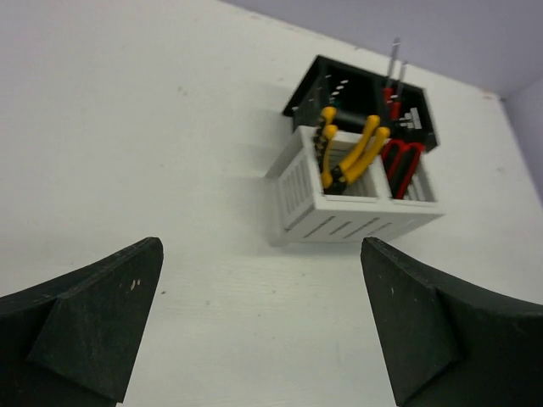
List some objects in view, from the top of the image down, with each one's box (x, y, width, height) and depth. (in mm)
1. black plastic basket: [283, 55, 155, 98], 491 mm
2. red screwdriver: [389, 61, 18, 59], 495 mm
3. yellow handled pliers: [312, 106, 26, 67], 365 mm
4. yellow handled pliers: [314, 115, 76, 79], 399 mm
5. white plastic basket: [266, 126, 178, 118], 364 mm

